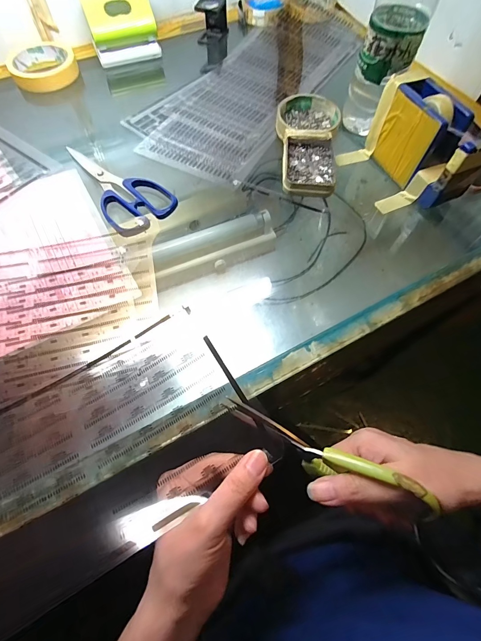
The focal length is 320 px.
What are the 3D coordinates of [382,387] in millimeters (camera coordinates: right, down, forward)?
(516, 245, 1150)

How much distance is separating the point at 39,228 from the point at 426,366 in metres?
1.210

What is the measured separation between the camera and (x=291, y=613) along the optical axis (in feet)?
0.944

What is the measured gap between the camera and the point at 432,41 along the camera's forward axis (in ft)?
1.612

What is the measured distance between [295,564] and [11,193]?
0.537 metres

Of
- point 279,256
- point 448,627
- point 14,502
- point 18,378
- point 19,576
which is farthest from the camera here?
point 279,256

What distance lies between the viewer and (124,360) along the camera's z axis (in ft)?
0.939

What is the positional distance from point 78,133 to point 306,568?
80.3 centimetres

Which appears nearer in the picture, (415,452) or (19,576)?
(415,452)

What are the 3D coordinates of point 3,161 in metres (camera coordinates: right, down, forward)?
(-0.301, -0.202, 0.405)

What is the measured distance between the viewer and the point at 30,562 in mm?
382

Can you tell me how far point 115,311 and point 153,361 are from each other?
7.0 centimetres

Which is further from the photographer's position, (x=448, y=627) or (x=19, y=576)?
(x=19, y=576)

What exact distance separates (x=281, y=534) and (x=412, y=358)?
3.095 feet

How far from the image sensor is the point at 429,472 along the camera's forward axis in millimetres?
219

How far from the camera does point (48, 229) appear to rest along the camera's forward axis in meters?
0.355

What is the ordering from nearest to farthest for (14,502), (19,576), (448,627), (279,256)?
(448,627)
(14,502)
(19,576)
(279,256)

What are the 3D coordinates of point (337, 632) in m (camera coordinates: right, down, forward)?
(0.071, 0.228, 0.226)

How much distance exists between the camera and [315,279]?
21.38 inches

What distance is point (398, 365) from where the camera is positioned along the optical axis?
1.141 m

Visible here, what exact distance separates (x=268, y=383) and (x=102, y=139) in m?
0.668

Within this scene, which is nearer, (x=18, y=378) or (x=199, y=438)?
(x=18, y=378)

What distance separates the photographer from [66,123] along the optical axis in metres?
0.610
